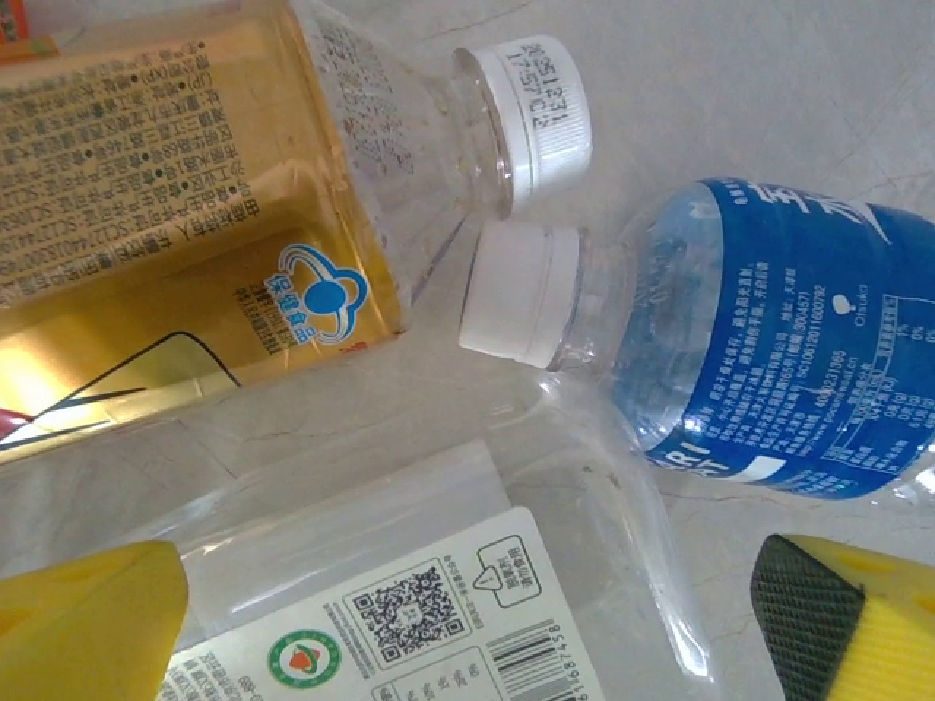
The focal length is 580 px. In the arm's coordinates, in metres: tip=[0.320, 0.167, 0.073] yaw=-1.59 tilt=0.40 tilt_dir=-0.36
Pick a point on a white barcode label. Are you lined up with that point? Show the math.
White barcode label: at (424, 614)
Spot straight below the gripper: (462, 547)
Error right in the picture ~ -0.007 m
Error up in the picture ~ -0.013 m
Picture right, in the arm's axes = (cos(yaw), sin(yaw)) = (cos(-1.59), sin(-1.59)) = (-0.019, -1.000)
Picture up, in the arm's axes = (-sin(yaw), cos(yaw)) = (1.000, -0.019)
Move = error right * picture right + error up * picture up = -0.007 * (-0.019, -1.000) + (-0.013) * (1.000, -0.019) = (-0.013, 0.007) m
Target = tip + move = (0.320, 0.167) + (-0.013, 0.007) = (0.307, 0.174) m
Distance to move = sqrt((-0.013)**2 + 0.007**2) = 0.015 m
Lined up (within 0.02 m)? 0.015 < 0.02, so yes
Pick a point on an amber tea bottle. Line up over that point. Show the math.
Amber tea bottle: at (219, 219)
Spot straight below the gripper: (462, 547)
Error right in the picture ~ -0.035 m
Error up in the picture ~ 0.054 m
Picture right, in the arm's axes = (cos(yaw), sin(yaw)) = (cos(-1.59), sin(-1.59)) = (-0.019, -1.000)
Picture up, in the arm's axes = (-sin(yaw), cos(yaw)) = (1.000, -0.019)
Move = error right * picture right + error up * picture up = -0.035 * (-0.019, -1.000) + 0.054 * (1.000, -0.019) = (0.055, 0.034) m
Target = tip + move = (0.320, 0.167) + (0.055, 0.034) = (0.375, 0.201) m
Distance to move = sqrt(0.055**2 + 0.034**2) = 0.065 m
Lined up before the move (within 0.02 m)? 0.065 >= 0.02, so no
